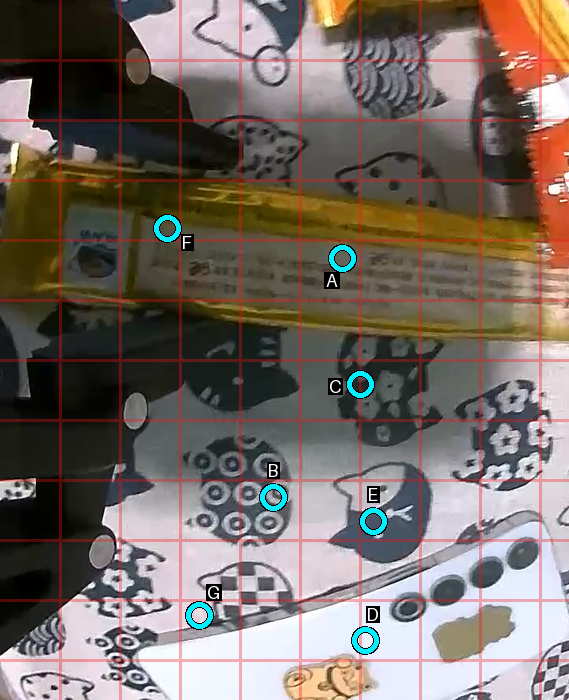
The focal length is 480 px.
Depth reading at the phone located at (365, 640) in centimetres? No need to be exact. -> about 15 cm
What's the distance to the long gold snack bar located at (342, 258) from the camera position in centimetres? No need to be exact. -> about 11 cm
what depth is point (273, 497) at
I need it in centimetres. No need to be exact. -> about 15 cm
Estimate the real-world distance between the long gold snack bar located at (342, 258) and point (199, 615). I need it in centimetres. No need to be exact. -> about 14 cm
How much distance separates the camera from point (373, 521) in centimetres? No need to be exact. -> about 16 cm
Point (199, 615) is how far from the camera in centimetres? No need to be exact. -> about 16 cm
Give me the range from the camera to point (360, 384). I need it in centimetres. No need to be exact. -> about 15 cm
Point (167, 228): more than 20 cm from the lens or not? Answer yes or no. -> no
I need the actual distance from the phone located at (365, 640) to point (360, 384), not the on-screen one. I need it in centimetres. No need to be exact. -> about 10 cm
